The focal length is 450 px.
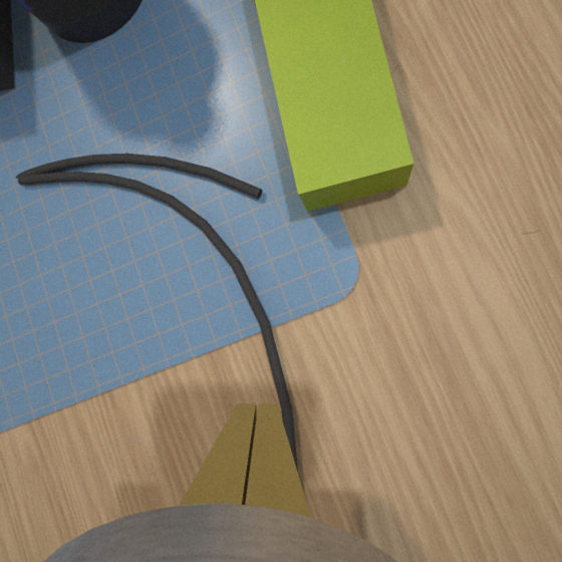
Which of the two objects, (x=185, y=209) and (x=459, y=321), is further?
(x=185, y=209)

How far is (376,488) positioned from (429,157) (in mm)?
145

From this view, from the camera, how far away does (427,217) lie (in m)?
0.20

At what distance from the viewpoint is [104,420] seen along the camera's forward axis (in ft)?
0.71

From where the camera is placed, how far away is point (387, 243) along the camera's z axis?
197 mm

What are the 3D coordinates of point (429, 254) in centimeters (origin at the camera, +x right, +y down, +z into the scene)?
(6.4, -1.2, 19.4)

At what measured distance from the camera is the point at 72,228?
226mm

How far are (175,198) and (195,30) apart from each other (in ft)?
0.28

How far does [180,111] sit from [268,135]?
47mm

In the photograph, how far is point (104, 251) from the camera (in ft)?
0.73

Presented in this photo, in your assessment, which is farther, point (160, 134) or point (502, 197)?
point (160, 134)

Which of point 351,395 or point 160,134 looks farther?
point 160,134

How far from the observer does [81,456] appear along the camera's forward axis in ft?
0.71

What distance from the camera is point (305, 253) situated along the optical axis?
0.20 m

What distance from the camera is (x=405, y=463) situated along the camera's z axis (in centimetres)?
18.8

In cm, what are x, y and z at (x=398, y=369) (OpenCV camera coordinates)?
(5.1, 3.8, 19.2)
